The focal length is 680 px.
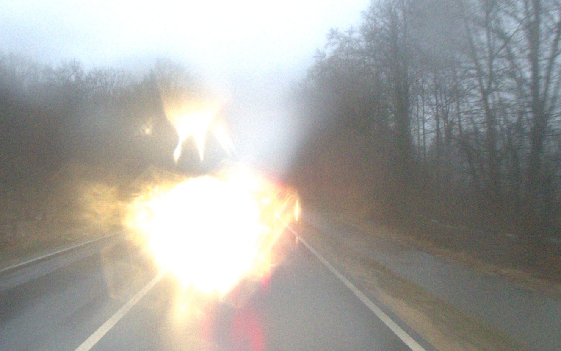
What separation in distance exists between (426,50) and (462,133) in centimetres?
555

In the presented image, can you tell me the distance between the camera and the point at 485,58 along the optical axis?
24.9 metres

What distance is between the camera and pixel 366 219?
1664 inches

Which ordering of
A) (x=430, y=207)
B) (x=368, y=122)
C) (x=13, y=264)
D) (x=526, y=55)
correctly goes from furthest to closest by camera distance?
(x=430, y=207)
(x=368, y=122)
(x=526, y=55)
(x=13, y=264)

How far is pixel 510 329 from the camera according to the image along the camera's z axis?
26.0ft

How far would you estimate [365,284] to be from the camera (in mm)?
11666

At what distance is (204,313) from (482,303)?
4.49 meters

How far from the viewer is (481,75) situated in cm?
2473

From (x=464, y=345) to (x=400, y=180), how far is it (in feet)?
102

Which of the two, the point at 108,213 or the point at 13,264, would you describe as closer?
the point at 13,264

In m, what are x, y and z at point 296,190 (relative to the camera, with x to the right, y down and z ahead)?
(0.80, 0.74, 35.03)

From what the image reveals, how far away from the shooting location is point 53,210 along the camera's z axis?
42.8 meters

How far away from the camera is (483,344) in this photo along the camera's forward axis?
7.27 metres

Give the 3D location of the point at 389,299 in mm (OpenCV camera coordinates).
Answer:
(1631, 1769, 10273)

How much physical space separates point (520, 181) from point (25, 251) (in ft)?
64.0

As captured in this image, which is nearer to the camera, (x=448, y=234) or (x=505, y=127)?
(x=505, y=127)

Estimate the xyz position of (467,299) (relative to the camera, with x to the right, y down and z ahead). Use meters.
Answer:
(2.76, 1.74, 10.12)

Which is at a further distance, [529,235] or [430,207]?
[430,207]

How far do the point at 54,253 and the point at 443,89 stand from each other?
17.0m

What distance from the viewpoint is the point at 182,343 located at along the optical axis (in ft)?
22.8

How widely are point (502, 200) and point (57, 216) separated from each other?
2744cm

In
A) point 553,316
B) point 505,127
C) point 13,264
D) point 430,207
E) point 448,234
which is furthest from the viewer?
point 430,207

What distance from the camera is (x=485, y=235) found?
28192mm
